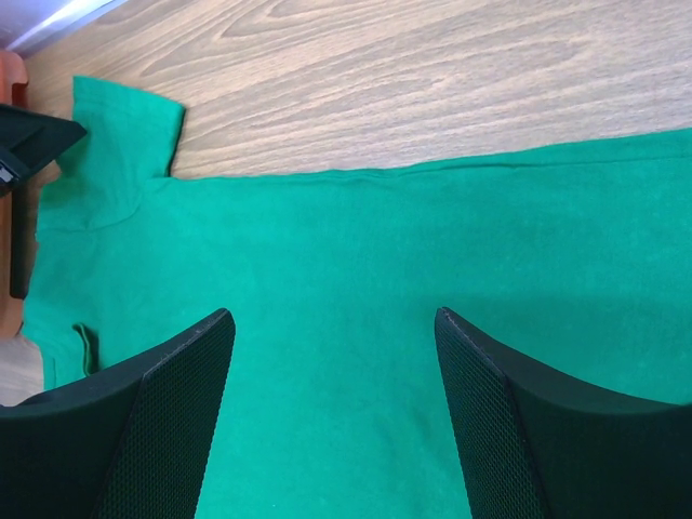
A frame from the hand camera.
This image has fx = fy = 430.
**Between the spot at pixel 451,462 and the spot at pixel 283,382, which is nearer the lens?**
The spot at pixel 451,462.

**distance from camera to the spot at pixel 369,340?**
0.242m.

**How far is the spot at pixel 620,504 from me, looking through this camera?**
0.054m.

**Is the spot at pixel 509,67 or is the spot at pixel 181,364 the farther one from the camera?**
The spot at pixel 509,67.

**How far from the camera would you say the spot at pixel 2,337 is?**
0.462m.

**Estimate the distance that separates the spot at pixel 509,67 and the spot at pixel 2,337.**
0.556m.

